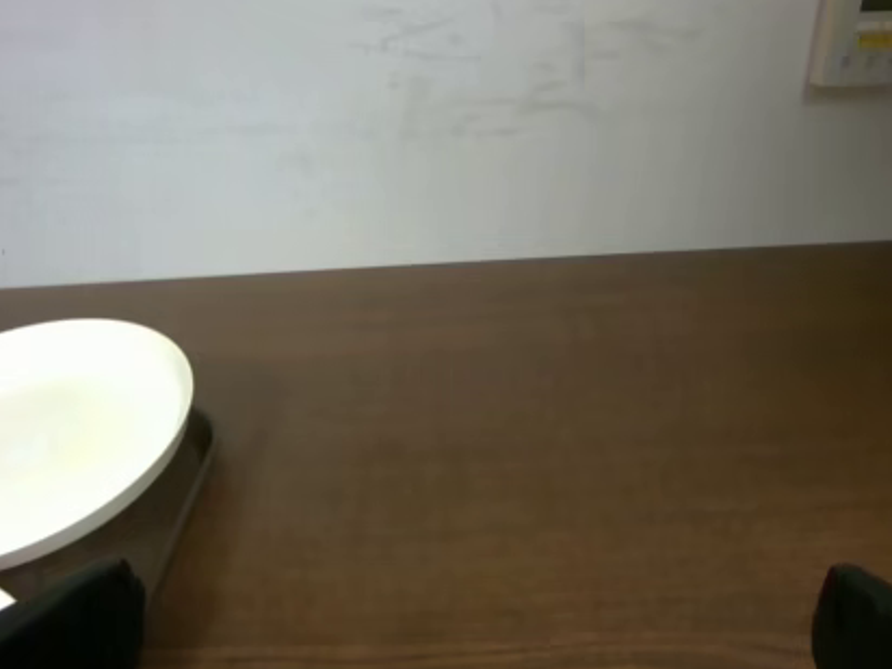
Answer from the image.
<question>How far must you still advance to be level with the plate @ (7, 447)?
1: 26.3 cm
2: 9.0 cm
3: 5.3 cm
4: 15.4 cm</question>
<answer>1: 26.3 cm</answer>
<question>My fingers vs the plate @ (7, 447): how far apart, left to right?
1: left by 26.9 cm
2: right by 26.9 cm</question>
<answer>1: left by 26.9 cm</answer>
